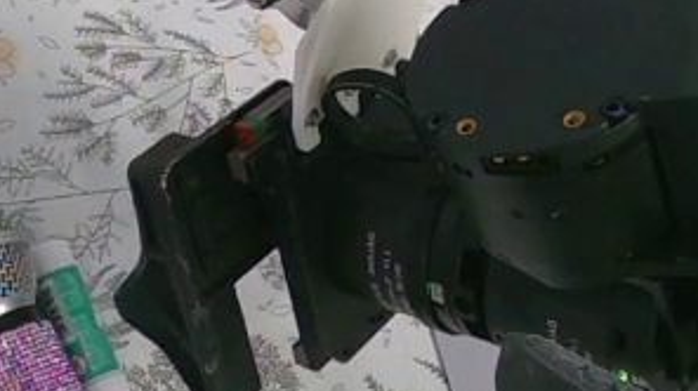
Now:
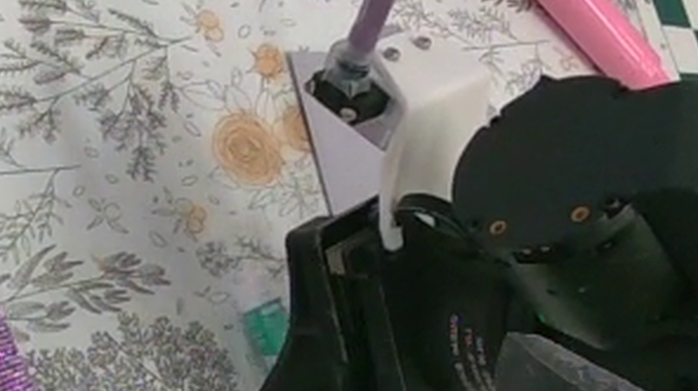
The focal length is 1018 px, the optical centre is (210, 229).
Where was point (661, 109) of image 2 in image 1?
moved
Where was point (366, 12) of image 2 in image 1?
moved
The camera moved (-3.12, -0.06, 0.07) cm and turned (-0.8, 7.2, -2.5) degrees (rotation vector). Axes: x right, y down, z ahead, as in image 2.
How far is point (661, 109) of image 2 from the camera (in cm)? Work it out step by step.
In image 1: it moved, so can't triangulate
Depth by eye ≈ 24.5 cm
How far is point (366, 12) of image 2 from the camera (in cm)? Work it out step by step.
In image 1: it moved, so can't triangulate
Depth by eye ≈ 36.1 cm
